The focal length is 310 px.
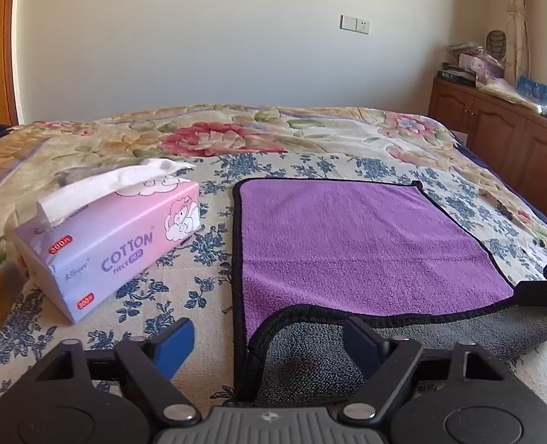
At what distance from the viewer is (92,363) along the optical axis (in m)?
0.08

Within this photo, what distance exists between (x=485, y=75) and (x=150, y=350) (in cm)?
192.5

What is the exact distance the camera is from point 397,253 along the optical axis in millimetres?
284

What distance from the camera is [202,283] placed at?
0.24 metres

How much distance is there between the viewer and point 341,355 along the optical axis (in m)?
0.15

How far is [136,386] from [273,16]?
1.70 metres

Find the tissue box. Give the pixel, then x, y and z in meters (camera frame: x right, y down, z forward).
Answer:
(108, 251), at (-0.119, 0.019, 0.197)

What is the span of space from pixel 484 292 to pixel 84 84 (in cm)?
184.5

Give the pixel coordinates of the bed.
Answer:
[308,140]

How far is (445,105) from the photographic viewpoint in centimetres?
153.7

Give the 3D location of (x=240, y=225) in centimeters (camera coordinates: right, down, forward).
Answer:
(-3.3, 0.4, 30.8)

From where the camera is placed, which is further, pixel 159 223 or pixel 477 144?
pixel 477 144

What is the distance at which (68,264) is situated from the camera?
16.7 centimetres

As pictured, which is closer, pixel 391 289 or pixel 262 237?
pixel 391 289

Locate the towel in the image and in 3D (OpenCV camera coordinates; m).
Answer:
[354,246], at (0.079, 0.023, 0.290)

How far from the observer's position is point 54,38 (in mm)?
1111

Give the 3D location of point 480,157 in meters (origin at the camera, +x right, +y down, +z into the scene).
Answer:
(1.081, -0.366, 1.304)

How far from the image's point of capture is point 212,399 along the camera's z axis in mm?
150

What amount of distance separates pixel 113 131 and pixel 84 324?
64.2 centimetres
